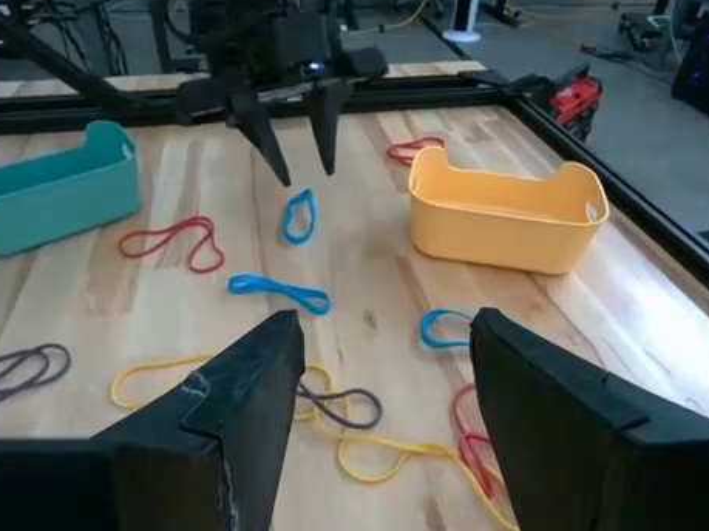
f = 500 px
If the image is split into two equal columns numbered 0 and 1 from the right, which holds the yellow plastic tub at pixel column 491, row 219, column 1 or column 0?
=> column 0
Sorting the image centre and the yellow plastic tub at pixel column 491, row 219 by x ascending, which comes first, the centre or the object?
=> the centre
